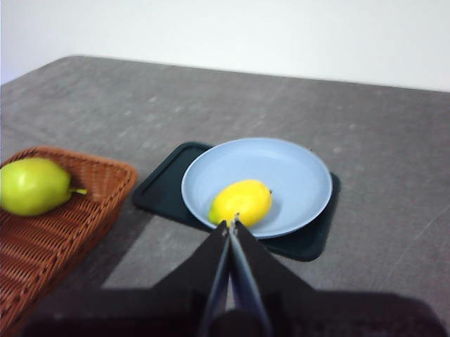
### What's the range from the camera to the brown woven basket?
~0.375m

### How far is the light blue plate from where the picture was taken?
~0.444m

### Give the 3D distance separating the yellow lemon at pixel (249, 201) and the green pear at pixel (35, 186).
~0.259m

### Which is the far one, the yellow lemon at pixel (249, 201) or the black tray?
the black tray

